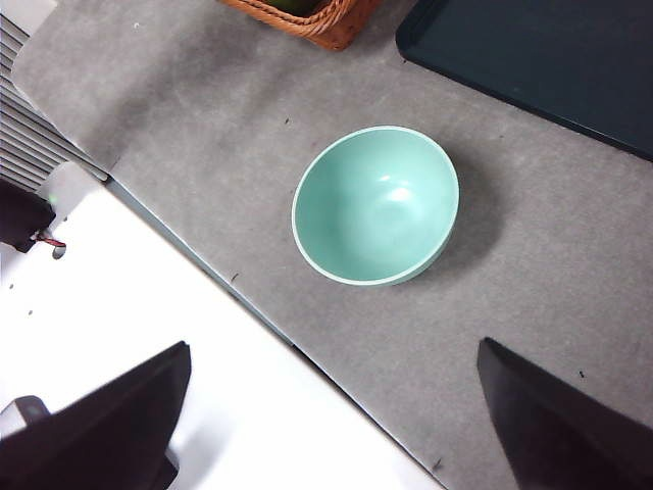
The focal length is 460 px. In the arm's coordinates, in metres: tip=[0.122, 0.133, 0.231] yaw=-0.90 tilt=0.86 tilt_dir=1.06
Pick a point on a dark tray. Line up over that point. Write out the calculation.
Dark tray: pixel (572, 61)
Spot straight below the gripper: (463, 410)
Error right in the picture ≈ 0.107 m
Error up in the picture ≈ 0.248 m
Picture right, in the arm's axes = (cos(yaw), sin(yaw)) = (cos(-0.90), sin(-0.90)) = (0.622, -0.783)
Picture up, in the arm's axes = (-sin(yaw), cos(yaw)) = (0.783, 0.622)
Move = error right × picture right + error up × picture up = 0.107 × (0.622, -0.783) + 0.248 × (0.783, 0.622) = (0.261, 0.070) m
Goal = tip + move = (0.122, 0.133) + (0.261, 0.070) = (0.383, 0.203) m
Length of the move = √(0.261² + 0.070²) = 0.270 m
Lined up to begin with (within 0.02 m)? 0.270 ≥ 0.02, so no
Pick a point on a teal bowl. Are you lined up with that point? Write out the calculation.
Teal bowl: pixel (374, 204)
Spot straight below the gripper: (463, 410)
Error right in the picture ≈ -0.052 m
Error up in the picture ≈ 0.155 m
Picture right, in the arm's axes = (cos(yaw), sin(yaw)) = (cos(-0.90), sin(-0.90)) = (0.622, -0.783)
Picture up, in the arm's axes = (-sin(yaw), cos(yaw)) = (0.783, 0.622)
Move = error right × picture right + error up × picture up = -0.052 × (0.622, -0.783) + 0.155 × (0.783, 0.622) = (0.089, 0.137) m
Goal = tip + move = (0.122, 0.133) + (0.089, 0.137) = (0.211, 0.270) m
Length of the move = √(0.089² + 0.137²) = 0.163 m
Lined up (within 0.02 m)? 0.163 ≥ 0.02, so no
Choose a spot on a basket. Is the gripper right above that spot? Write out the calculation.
Basket: pixel (332, 28)
Spot straight below the gripper: (463, 410)
Error right in the picture ≈ -0.074 m
Error up in the picture ≈ 0.313 m
Picture right, in the arm's axes = (cos(yaw), sin(yaw)) = (cos(-0.90), sin(-0.90)) = (0.622, -0.783)
Picture up, in the arm's axes = (-sin(yaw), cos(yaw)) = (0.783, 0.622)
Move = error right × picture right + error up × picture up = -0.074 × (0.622, -0.783) + 0.313 × (0.783, 0.622) = (0.199, 0.253) m
Goal = tip + move = (0.122, 0.133) + (0.199, 0.253) = (0.321, 0.386) m
Length of the move = √(0.199² + 0.253²) = 0.322 m
Lined up (within 0.02 m)? 0.322 ≥ 0.02, so no
